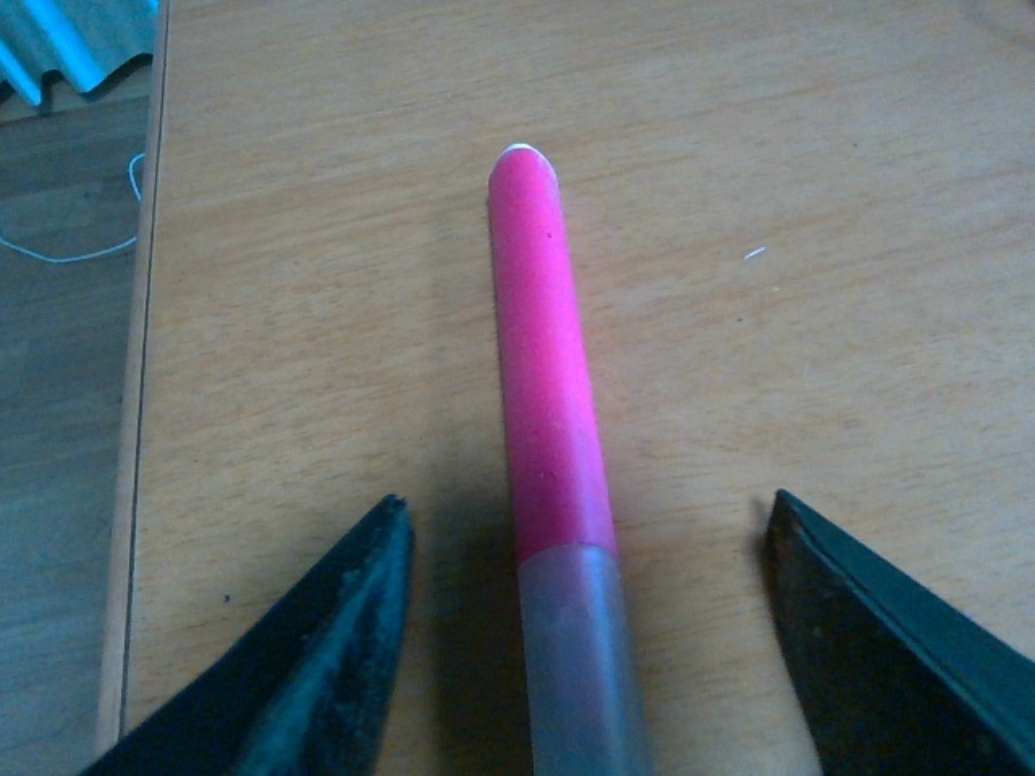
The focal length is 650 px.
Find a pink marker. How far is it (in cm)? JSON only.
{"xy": [584, 694], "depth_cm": 8.3}
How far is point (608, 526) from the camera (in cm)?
9.9
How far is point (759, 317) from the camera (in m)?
0.130
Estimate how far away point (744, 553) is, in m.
0.104
